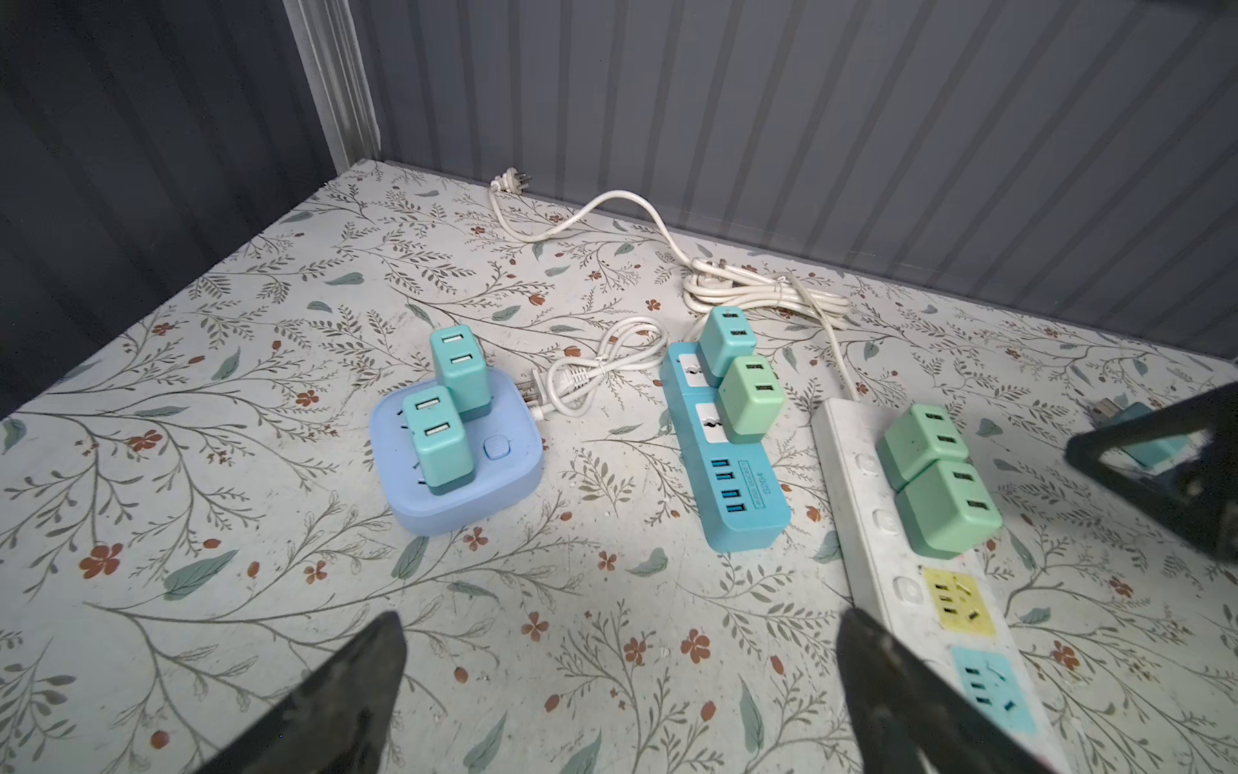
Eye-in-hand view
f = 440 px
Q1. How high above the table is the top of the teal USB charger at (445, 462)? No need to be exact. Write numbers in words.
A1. Eight centimetres.

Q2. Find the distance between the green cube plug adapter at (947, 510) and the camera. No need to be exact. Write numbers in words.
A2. Twenty-five centimetres.

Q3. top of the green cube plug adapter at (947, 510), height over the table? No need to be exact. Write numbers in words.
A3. Eight centimetres.

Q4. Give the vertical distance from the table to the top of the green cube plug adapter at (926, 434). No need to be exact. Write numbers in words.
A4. Eight centimetres.

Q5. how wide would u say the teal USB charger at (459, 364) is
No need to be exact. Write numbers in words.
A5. Three centimetres.

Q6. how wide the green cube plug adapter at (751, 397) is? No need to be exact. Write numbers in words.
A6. Five centimetres.

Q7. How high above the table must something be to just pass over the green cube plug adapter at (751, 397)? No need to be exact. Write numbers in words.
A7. Eight centimetres.

